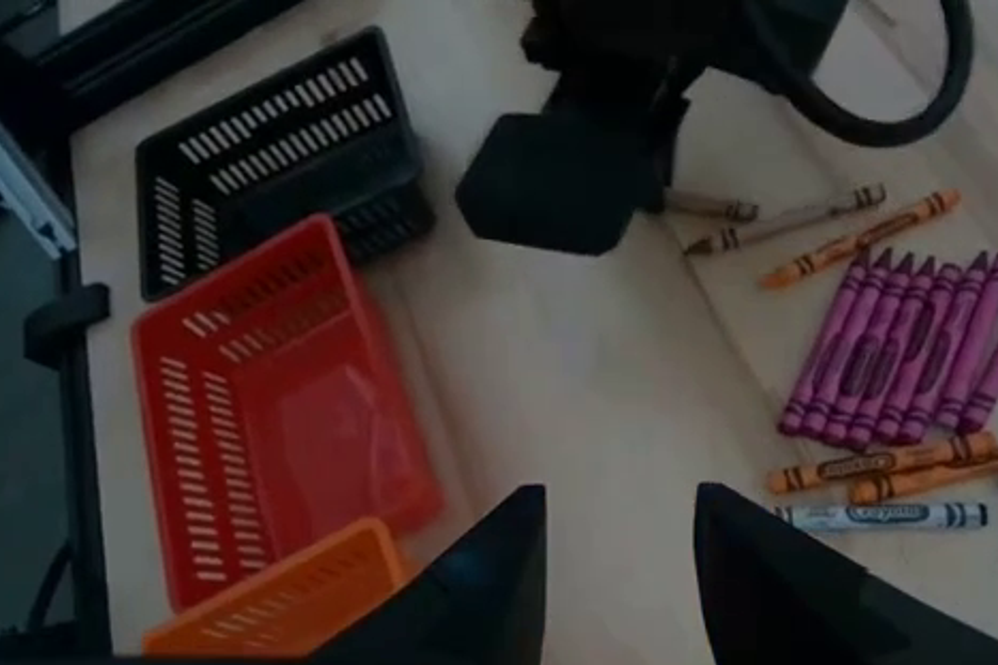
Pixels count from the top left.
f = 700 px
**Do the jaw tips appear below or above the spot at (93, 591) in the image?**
above

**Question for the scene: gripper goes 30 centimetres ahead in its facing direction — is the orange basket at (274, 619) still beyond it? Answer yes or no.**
no

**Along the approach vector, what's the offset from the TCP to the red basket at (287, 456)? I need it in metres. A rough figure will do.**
about 0.22 metres

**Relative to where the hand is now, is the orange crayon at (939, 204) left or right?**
right

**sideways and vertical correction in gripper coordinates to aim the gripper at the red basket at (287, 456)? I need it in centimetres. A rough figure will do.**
14 centimetres to the left, 10 centimetres down

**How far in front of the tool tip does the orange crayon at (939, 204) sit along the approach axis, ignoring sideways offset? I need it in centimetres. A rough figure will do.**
about 22 centimetres

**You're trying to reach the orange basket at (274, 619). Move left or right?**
left

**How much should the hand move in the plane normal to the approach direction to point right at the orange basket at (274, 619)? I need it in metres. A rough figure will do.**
0.13 metres to the left, 0.13 metres down

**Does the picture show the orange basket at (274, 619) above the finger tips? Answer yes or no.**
no

